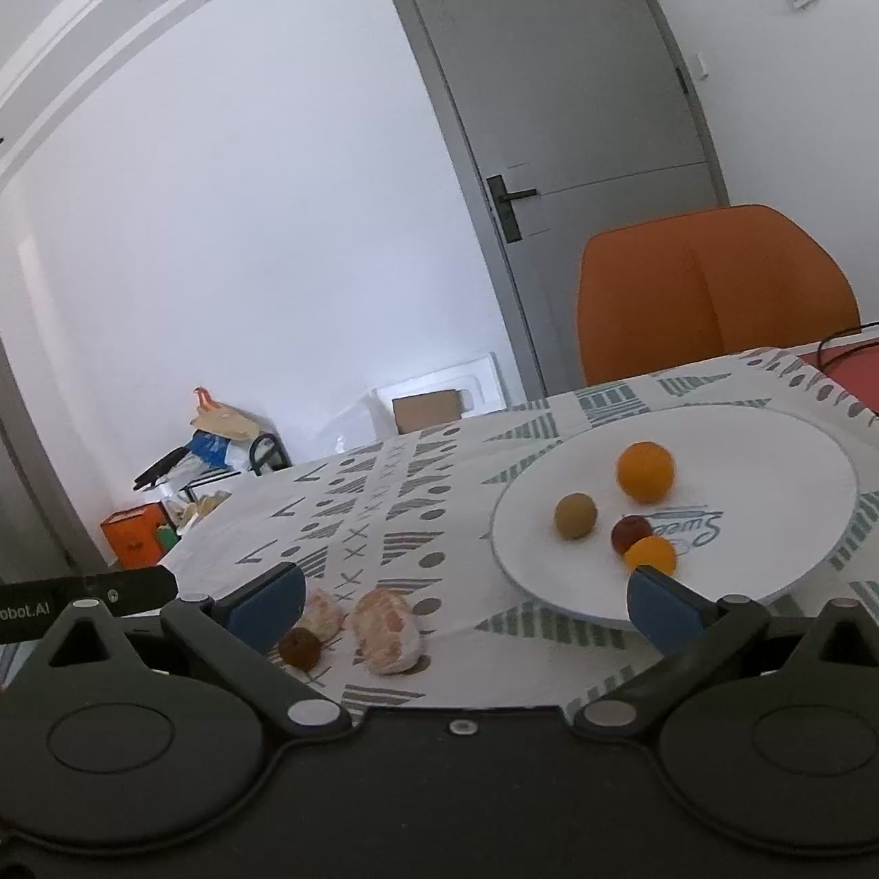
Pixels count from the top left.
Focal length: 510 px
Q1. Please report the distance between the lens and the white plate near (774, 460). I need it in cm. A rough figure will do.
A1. 27 cm.

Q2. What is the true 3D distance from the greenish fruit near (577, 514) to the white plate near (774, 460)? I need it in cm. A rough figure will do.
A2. 13 cm.

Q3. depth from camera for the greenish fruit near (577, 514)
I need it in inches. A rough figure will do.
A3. 11 in.

